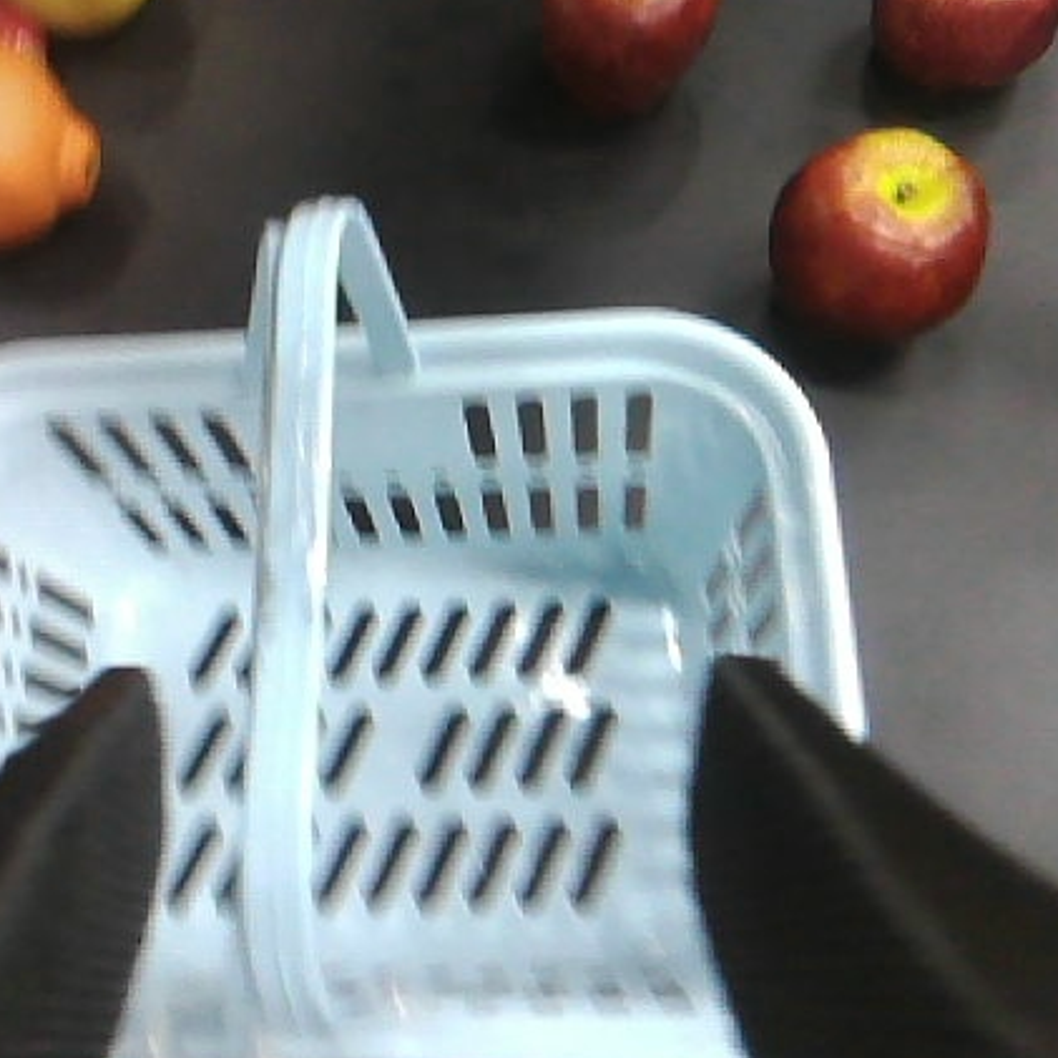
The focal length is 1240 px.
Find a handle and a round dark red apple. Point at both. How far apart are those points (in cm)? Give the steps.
Handle: at (315, 255), depth ~ 26.1 cm
Round dark red apple: at (878, 224), depth ~ 44.1 cm
Offset in the image plane ~ 18.6 cm
Depth offset = 44.1 - 26.1 = 18.0 cm
Total distance = sqrt(offset in the image plane**2 + depth offset**2) = sqrt(18.6**2 + 18.0**2) = 25.9 cm
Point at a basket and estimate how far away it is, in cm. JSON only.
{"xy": [425, 574], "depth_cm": 45.9}
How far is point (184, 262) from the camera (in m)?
0.57
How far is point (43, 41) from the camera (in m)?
0.61
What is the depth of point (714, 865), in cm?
10.6
